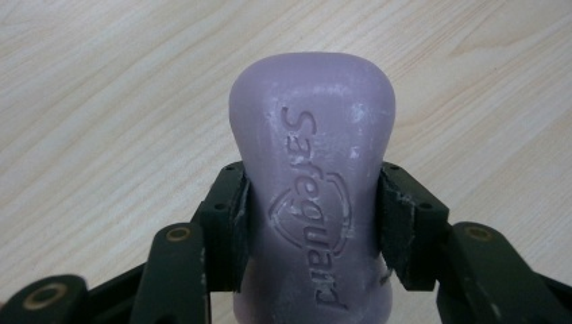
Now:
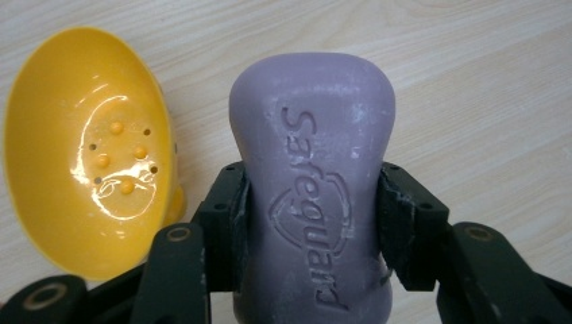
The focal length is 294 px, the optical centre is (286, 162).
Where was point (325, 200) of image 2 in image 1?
moved
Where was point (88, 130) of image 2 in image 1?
out of view
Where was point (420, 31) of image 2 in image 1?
hidden
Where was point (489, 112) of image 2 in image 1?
hidden
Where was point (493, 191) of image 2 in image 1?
out of view
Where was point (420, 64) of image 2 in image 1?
hidden
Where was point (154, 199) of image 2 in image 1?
out of view
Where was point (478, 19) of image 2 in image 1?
[465, 127]
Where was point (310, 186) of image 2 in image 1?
moved
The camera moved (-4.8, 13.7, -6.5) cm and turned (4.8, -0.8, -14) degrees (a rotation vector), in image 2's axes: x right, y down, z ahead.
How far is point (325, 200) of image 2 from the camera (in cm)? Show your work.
Same point in image 1: it moved, so can't triangulate
Depth by eye: about 8.0 cm
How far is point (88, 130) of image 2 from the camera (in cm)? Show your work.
Same point in image 1: out of view, so can't triangulate
Depth by eye: about 16.8 cm
